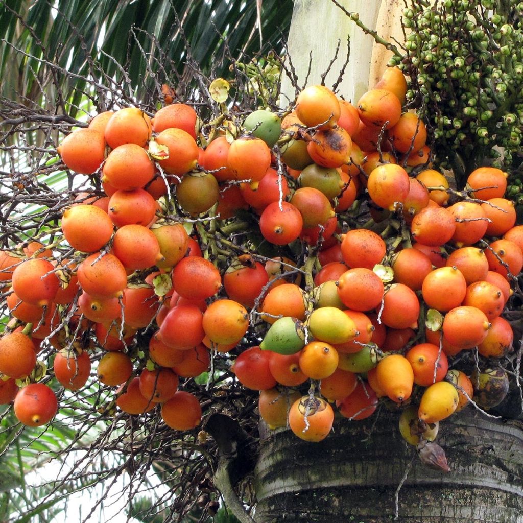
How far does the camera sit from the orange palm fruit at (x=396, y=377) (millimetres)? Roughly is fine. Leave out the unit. 1033
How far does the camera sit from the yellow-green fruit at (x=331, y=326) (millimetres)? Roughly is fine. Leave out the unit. 1011
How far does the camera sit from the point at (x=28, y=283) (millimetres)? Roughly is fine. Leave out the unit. 1024
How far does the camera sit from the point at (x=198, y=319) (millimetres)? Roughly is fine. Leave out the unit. 1059
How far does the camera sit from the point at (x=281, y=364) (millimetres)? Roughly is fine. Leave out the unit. 1065
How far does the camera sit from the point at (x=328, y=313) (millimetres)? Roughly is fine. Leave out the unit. 1016
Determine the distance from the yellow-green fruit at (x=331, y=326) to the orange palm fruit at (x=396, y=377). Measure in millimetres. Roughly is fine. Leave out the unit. 86
